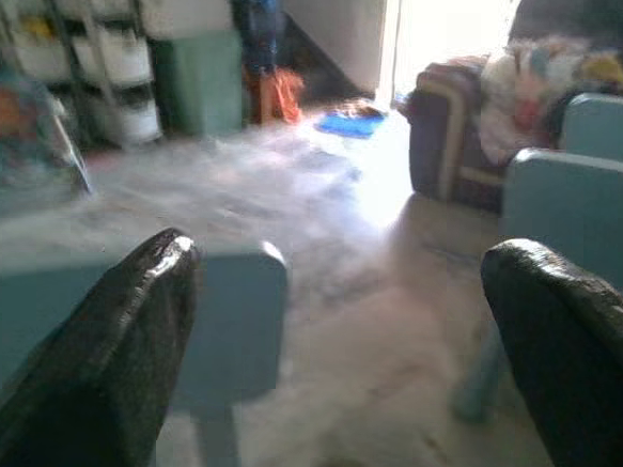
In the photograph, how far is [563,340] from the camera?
7.2cm

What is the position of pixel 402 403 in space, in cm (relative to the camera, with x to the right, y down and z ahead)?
(20.5, 38.2, 97.2)

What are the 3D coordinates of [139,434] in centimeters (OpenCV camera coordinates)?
(-2.7, 3.2, 6.8)

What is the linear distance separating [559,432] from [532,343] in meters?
0.015

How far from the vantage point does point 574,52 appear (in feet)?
4.543

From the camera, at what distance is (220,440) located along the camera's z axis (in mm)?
477

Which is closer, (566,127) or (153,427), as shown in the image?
(153,427)

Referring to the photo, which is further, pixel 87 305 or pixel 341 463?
pixel 341 463

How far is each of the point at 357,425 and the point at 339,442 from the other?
0.181 ft

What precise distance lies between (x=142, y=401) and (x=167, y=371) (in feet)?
0.034

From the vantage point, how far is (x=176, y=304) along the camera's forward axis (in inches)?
3.30

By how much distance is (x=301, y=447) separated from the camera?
2.928ft

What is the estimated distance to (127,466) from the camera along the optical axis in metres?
0.066

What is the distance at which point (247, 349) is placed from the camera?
431mm

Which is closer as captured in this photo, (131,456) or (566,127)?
(131,456)

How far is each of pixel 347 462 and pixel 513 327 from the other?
2.941ft

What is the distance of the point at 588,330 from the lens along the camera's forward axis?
66 mm
